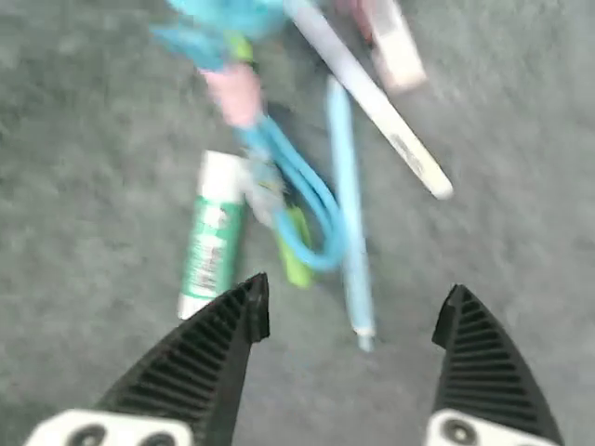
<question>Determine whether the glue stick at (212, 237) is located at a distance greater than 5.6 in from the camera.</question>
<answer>yes</answer>
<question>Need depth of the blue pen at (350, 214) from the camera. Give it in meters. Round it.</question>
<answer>Roughly 0.22 m from the viewpoint.</answer>
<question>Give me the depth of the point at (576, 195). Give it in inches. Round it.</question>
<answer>The depth is 10 in.</answer>
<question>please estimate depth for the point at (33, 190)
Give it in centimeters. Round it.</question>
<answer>Around 20 cm.</answer>
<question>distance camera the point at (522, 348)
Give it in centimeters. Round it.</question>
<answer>Depth: 25 cm.</answer>
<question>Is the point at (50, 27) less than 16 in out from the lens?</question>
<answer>yes</answer>
